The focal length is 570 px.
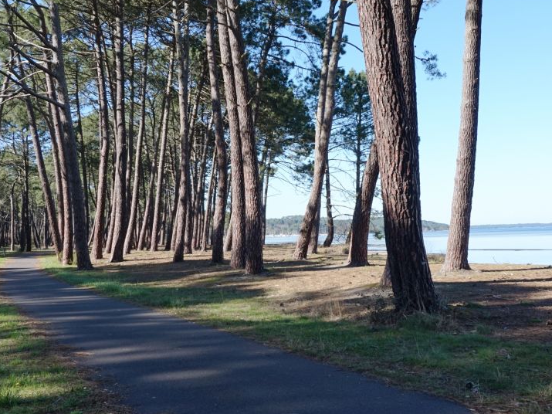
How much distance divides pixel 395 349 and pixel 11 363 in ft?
14.8

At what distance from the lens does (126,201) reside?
91.7 feet

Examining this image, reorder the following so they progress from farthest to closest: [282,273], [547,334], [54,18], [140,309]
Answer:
[54,18] > [282,273] > [140,309] > [547,334]

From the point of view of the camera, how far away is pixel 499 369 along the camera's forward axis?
18.4 ft

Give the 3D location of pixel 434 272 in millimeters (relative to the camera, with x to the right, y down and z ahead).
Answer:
(3967, 1641, 14136)

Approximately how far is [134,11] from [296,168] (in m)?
18.1

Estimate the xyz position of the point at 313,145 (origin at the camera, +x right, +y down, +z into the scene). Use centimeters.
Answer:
(230, -370, 3448)

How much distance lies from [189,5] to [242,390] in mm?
16523

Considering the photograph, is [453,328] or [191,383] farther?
[453,328]

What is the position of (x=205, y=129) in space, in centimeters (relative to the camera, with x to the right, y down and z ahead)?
(-438, -483, 3558)

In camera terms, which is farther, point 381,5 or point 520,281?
point 520,281

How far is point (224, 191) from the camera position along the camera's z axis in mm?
20965

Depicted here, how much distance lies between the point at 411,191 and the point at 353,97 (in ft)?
90.8

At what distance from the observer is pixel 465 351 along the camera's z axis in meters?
6.45

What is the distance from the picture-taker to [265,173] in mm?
38811

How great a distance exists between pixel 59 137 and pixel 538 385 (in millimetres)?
26770

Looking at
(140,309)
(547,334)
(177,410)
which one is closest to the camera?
(177,410)

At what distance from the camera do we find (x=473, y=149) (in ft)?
41.3

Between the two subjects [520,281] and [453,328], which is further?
[520,281]

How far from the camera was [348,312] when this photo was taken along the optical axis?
30.0ft

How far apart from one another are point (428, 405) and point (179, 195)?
22053 millimetres

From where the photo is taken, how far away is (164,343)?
768cm

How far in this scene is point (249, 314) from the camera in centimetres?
979
